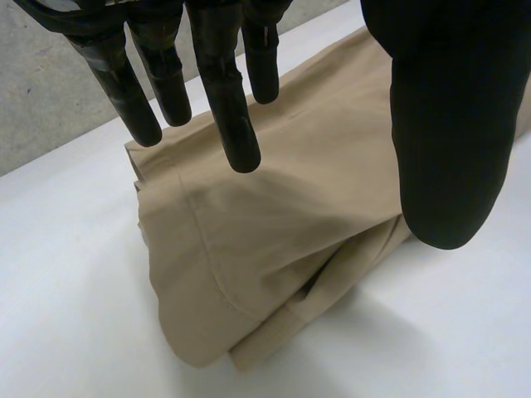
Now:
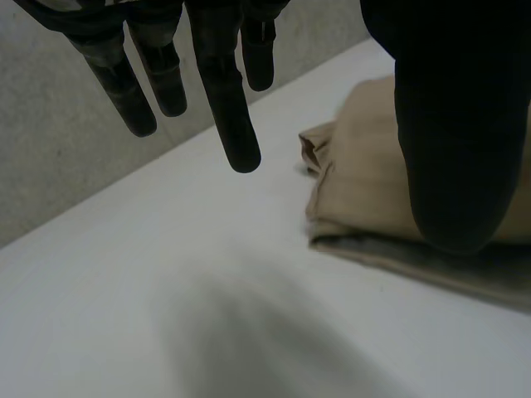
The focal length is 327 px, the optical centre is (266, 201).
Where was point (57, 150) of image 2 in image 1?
[27, 87]
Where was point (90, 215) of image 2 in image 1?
[66, 161]
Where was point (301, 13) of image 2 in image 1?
out of view
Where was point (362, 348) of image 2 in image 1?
[382, 292]
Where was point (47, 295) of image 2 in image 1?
[13, 240]
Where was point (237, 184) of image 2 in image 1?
hidden
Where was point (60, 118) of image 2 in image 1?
[29, 49]
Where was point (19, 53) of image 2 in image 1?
out of view
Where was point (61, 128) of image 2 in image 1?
[31, 61]
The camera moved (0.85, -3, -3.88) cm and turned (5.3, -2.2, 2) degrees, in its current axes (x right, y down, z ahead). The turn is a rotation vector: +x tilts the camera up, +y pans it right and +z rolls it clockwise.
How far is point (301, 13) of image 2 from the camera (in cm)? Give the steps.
Match in image 1: out of view, so can't triangulate
Depth by eye ≈ 81.7 cm
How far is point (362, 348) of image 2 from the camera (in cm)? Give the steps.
Match in image 1: (382, 292)
Lens distortion: small
Corrected for the turn = (382, 292) rotated by (-5.3, 2.2, -2) degrees = (404, 323)
Disparity in x = 404 - 362 = 42 px
Pixels from centre = 404 - 266 = 138 px
Depth = (focal length × move right - pixels from centre × move ahead) / disparity = (327 × 0.85 - 138 × (-3.88)) / 42 = (277.95 - (-535.44)) / 42 = 813.39 / 42 = 19.4 cm
